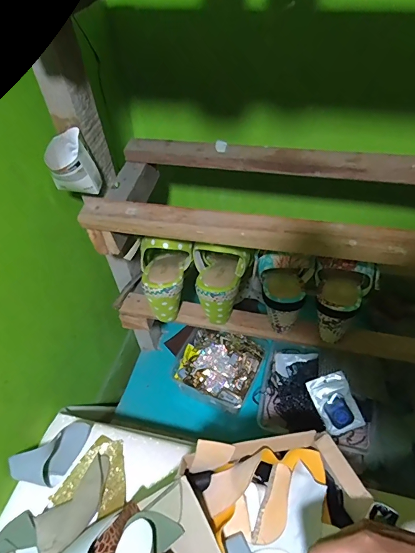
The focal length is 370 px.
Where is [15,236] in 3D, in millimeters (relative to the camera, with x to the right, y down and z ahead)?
(-251, -52, 490)

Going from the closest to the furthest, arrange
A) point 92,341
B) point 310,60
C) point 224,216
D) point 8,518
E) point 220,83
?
point 224,216
point 8,518
point 310,60
point 220,83
point 92,341

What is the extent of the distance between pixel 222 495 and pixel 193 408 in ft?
1.01

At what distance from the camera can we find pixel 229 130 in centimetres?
72.3

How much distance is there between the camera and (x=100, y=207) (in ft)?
1.62

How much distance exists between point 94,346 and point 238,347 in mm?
288

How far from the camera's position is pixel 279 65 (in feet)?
1.98

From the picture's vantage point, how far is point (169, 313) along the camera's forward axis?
0.57 m

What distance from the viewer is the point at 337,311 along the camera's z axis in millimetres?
481

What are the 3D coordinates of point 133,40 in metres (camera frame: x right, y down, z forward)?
(-0.128, -0.409, 0.648)

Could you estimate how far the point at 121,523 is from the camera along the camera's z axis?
46.7cm

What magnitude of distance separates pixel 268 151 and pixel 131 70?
328 mm

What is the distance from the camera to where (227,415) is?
740 mm

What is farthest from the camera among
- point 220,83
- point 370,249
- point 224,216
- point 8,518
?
point 220,83

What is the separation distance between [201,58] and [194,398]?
2.084ft

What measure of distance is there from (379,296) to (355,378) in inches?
7.75

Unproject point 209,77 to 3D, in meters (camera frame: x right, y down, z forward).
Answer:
(0.003, -0.348, 0.654)

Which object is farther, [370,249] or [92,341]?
[92,341]

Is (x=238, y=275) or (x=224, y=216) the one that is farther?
(x=238, y=275)

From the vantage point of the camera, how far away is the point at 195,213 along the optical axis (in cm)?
47.2

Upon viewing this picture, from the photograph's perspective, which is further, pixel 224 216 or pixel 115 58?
pixel 115 58

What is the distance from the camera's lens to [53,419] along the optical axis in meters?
0.62

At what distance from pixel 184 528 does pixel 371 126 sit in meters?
0.67
